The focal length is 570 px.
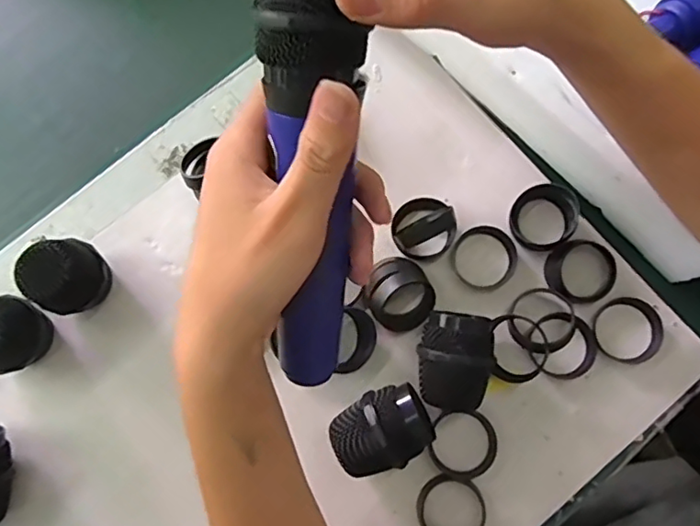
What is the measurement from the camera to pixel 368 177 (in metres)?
0.275

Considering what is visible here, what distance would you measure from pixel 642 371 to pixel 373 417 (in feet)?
0.626

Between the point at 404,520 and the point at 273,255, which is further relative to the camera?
the point at 404,520

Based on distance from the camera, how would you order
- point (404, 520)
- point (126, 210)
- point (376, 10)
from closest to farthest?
point (376, 10) → point (404, 520) → point (126, 210)

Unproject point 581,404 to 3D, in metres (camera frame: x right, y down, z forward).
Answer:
(0.156, 0.095, 0.387)

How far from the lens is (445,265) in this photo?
0.401 metres

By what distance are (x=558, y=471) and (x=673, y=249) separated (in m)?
0.164

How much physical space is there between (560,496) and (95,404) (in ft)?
1.039

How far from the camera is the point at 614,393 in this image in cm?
38.8

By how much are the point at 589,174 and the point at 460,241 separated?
0.095 metres

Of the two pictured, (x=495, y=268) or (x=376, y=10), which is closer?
(x=376, y=10)

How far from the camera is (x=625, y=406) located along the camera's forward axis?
0.387 m

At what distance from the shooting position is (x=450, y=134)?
425 mm

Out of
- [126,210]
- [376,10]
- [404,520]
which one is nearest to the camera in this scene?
[376,10]

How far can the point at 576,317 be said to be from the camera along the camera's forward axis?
1.271 ft

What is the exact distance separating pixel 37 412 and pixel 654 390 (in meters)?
0.416

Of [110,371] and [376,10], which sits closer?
[376,10]

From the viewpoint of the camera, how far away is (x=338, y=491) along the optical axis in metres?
0.374

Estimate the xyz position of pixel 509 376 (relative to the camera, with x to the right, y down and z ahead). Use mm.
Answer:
(106, 75, 381)

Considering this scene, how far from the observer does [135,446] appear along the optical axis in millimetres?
386

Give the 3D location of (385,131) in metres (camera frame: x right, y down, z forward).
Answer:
(0.026, -0.098, 0.429)

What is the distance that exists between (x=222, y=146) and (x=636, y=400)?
31.7 cm

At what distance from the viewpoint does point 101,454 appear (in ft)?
1.261
